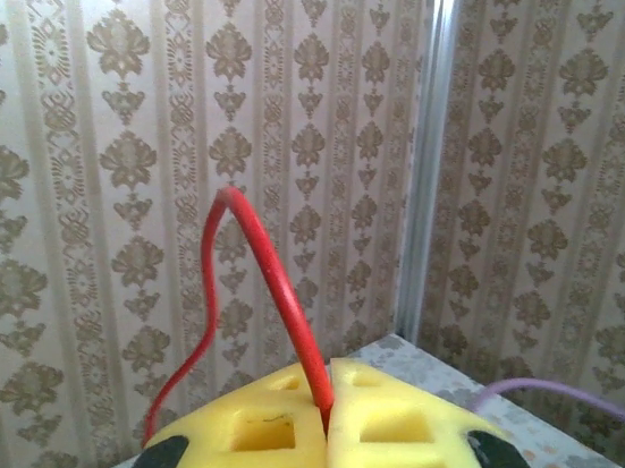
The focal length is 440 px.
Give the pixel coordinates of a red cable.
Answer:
(281, 290)

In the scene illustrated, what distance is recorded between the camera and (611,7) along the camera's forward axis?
60.6cm

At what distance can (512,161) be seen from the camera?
76.2 cm

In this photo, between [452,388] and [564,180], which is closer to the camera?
[564,180]

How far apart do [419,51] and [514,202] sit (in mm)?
327

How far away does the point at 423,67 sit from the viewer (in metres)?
0.828

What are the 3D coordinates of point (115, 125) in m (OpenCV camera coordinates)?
(-0.234, -0.129, 0.522)

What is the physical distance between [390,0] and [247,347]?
0.634 metres

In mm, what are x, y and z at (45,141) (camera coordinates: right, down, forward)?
(-293, -102, 483)

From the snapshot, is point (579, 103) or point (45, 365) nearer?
point (45, 365)

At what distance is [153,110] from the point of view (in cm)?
54.5

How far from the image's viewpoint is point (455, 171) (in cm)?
85.3

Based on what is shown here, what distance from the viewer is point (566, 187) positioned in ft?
2.297

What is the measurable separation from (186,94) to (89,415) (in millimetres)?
452

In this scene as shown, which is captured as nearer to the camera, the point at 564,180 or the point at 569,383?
the point at 564,180

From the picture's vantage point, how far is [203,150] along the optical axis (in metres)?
0.602

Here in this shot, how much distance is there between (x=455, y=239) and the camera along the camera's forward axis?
88.6 cm

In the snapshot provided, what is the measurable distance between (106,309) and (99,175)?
0.178 meters
